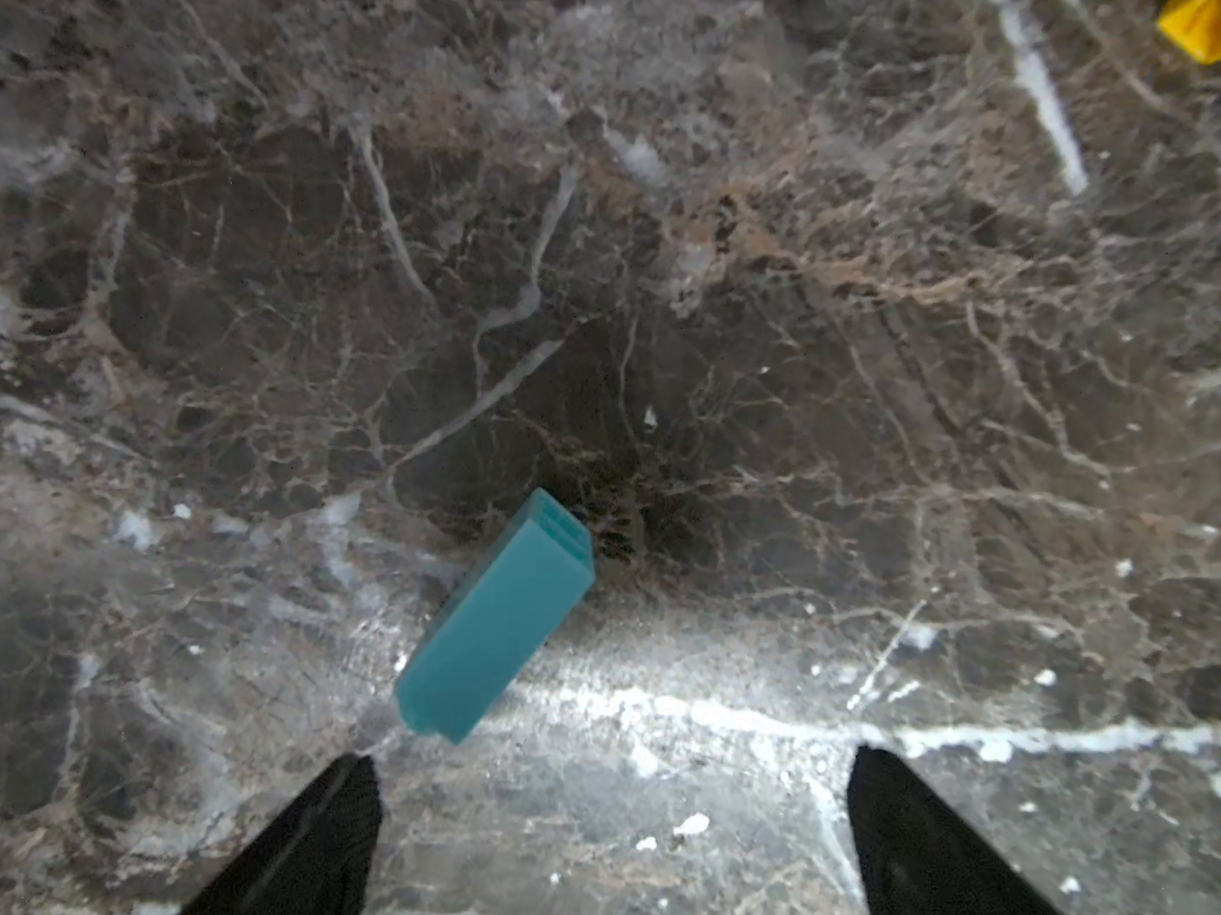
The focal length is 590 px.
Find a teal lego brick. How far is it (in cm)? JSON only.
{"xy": [529, 582], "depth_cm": 10.2}
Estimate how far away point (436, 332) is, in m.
0.13
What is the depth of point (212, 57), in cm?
12.0
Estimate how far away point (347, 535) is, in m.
0.13
